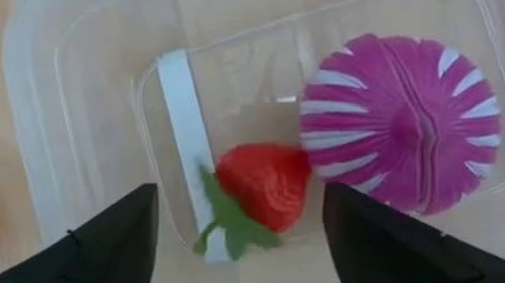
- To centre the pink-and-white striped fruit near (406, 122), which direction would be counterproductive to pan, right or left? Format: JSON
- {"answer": "left"}
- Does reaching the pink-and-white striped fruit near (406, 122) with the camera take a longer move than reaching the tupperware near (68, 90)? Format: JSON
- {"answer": "no"}
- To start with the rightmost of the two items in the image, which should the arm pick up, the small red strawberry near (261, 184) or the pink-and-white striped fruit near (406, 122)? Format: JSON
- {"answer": "the pink-and-white striped fruit"}
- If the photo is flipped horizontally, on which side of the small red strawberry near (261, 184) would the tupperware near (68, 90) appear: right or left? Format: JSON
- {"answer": "right"}
